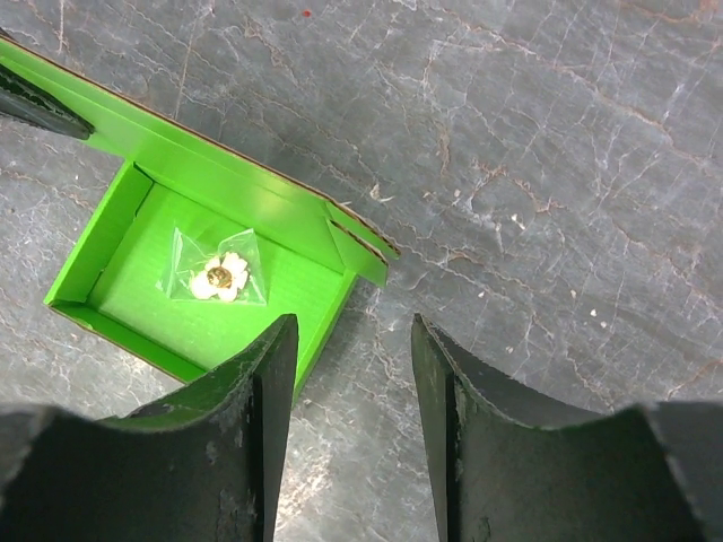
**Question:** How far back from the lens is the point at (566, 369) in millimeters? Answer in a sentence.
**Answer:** The camera sees the point at (566, 369) at a depth of 215 millimeters.

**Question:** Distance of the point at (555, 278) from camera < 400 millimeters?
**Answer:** yes

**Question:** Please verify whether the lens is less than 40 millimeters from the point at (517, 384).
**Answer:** no

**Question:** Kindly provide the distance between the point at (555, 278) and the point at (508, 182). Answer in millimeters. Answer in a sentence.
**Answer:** Taking depth into account, the point at (555, 278) and the point at (508, 182) are 54 millimeters apart.

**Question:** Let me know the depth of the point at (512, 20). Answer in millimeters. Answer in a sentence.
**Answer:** The distance from the camera to the point at (512, 20) is 234 millimeters.

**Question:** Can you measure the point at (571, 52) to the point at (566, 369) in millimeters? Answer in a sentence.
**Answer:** The real-world distance between the point at (571, 52) and the point at (566, 369) is approximately 164 millimeters.

